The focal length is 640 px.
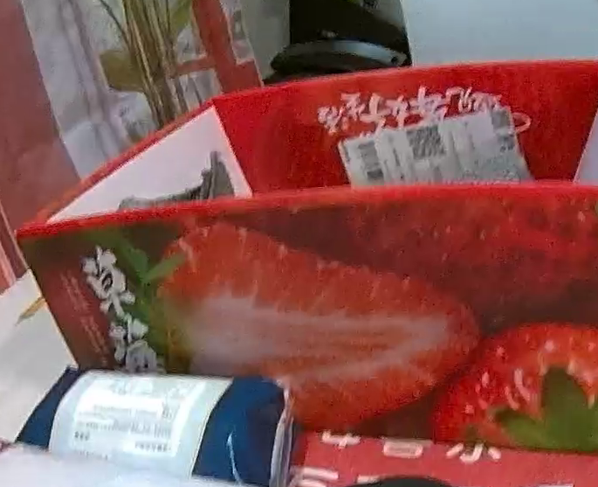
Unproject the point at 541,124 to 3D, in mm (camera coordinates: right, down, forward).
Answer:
(161, -87, 423)

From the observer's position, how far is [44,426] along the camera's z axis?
0.320 metres

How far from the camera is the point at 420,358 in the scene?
27.6 cm

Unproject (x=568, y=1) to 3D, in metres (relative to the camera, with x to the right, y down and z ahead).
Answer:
(0.417, -0.420, 0.958)

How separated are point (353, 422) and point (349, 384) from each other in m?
0.026

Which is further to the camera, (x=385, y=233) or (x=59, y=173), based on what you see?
(x=59, y=173)

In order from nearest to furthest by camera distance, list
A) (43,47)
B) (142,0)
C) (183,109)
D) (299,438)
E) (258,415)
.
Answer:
(258,415), (299,438), (43,47), (142,0), (183,109)

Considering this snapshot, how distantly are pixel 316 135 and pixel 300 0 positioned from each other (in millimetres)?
655

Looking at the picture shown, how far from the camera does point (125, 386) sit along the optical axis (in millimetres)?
317

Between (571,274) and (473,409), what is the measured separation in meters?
0.084

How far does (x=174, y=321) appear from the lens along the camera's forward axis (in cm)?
32.7

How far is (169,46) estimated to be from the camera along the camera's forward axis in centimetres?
86.6

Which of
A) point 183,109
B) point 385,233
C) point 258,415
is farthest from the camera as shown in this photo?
point 183,109

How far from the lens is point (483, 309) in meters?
0.251

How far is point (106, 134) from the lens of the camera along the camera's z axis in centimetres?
78.2

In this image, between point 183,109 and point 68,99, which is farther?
point 183,109

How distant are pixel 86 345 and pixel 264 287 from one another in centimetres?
14.2

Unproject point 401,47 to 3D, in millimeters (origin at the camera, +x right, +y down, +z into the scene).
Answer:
(156, -327, 1034)

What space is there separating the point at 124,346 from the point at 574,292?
24.0 centimetres

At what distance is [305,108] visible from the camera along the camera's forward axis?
1.624ft

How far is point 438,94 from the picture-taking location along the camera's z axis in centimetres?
44.7

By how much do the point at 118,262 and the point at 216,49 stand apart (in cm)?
69.3

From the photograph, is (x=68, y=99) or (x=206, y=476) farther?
(x=68, y=99)
